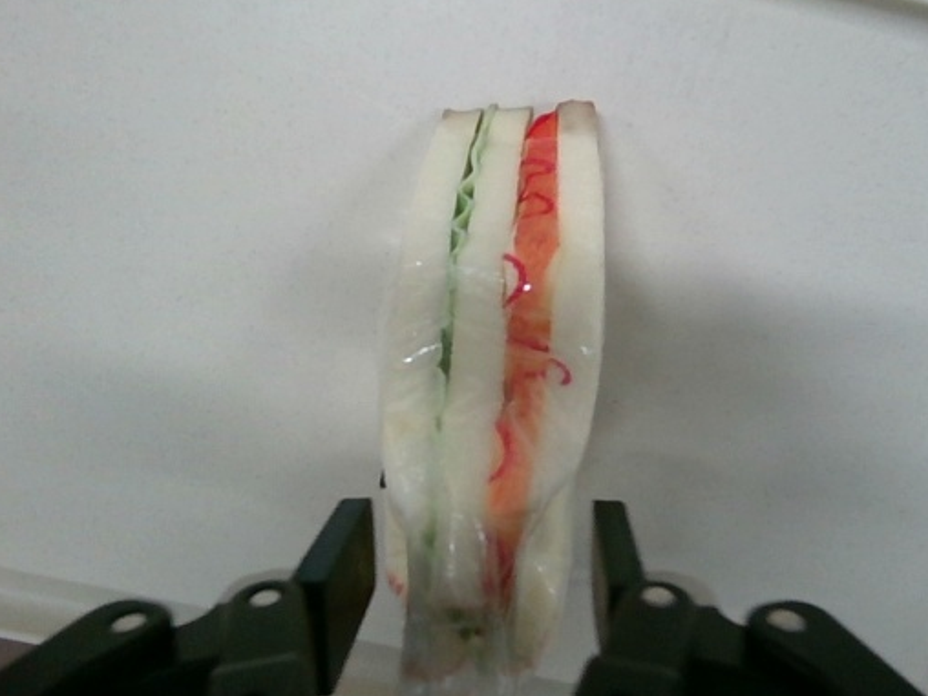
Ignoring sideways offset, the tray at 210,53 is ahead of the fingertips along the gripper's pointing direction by 0.067 meters.
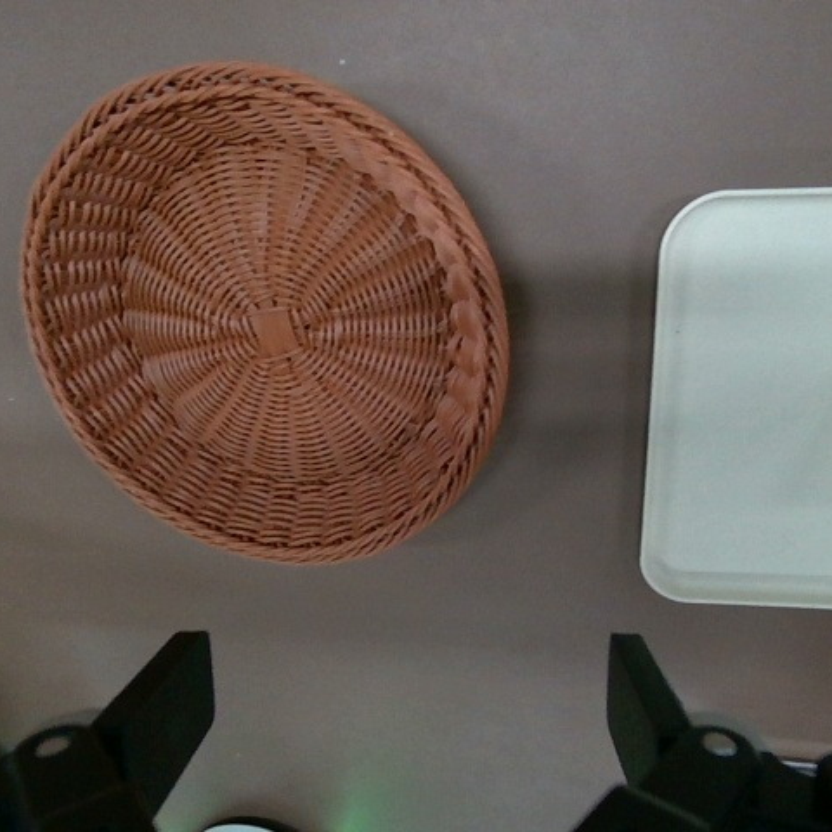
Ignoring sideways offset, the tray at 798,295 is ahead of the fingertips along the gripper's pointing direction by 0.235 meters.
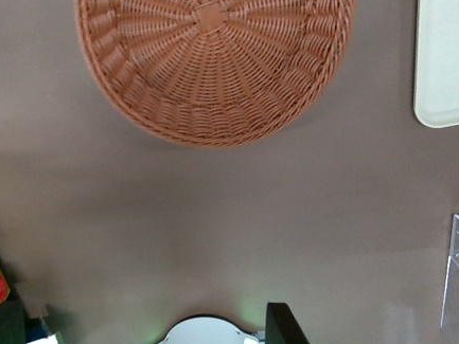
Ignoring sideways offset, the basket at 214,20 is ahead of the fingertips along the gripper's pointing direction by 0.345 meters.
